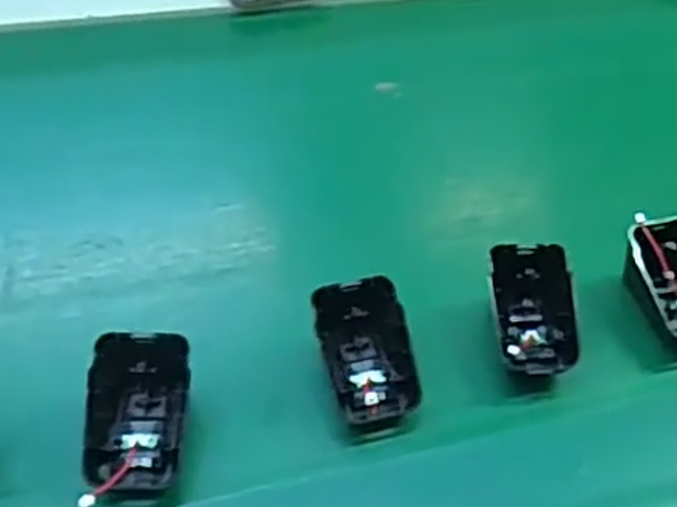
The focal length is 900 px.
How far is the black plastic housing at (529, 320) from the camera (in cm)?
47.3
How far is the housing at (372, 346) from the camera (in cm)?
44.9
